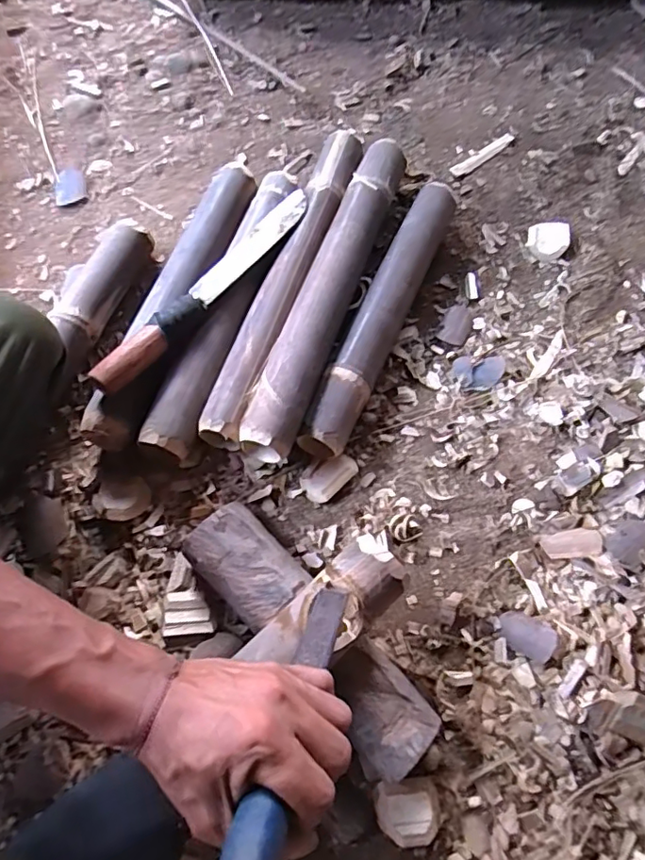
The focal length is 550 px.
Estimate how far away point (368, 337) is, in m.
0.613
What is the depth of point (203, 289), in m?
0.588
